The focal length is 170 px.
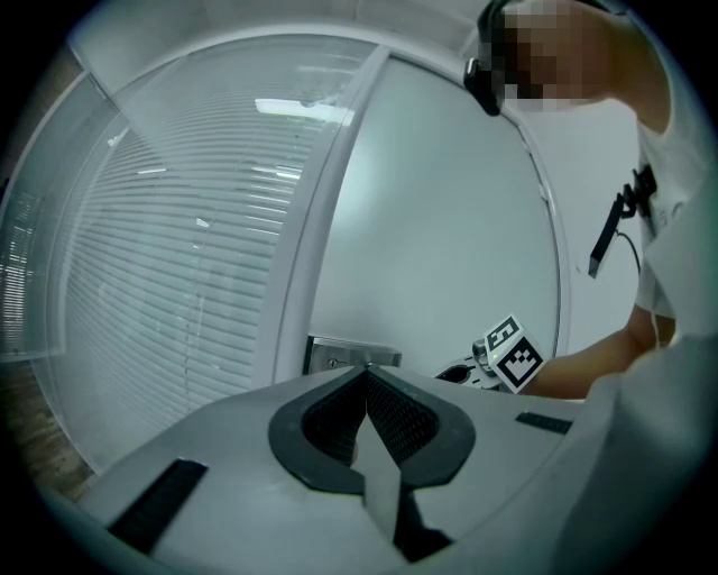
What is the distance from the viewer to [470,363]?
0.799ft

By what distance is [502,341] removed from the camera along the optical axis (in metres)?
0.191

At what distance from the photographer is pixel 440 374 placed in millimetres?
267

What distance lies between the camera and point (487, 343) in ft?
0.707

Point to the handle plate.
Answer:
(350, 354)

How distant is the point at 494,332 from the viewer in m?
0.222

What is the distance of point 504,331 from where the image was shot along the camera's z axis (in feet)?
0.675
